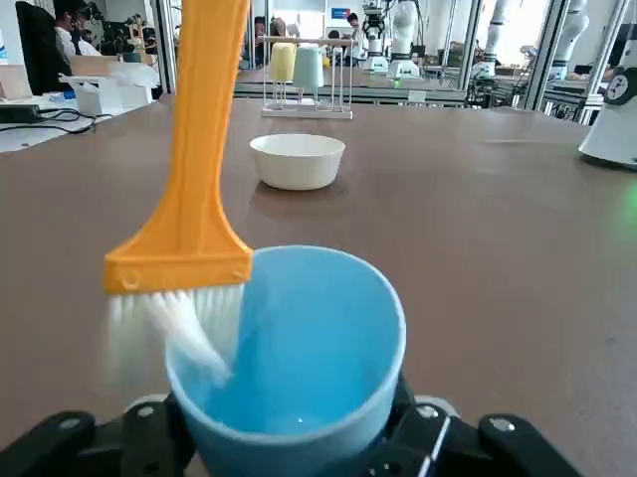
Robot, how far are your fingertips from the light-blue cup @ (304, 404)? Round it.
2 centimeters.
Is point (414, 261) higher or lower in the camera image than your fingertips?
Higher.
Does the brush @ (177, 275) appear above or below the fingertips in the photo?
Above.
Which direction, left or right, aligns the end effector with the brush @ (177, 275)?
Left.
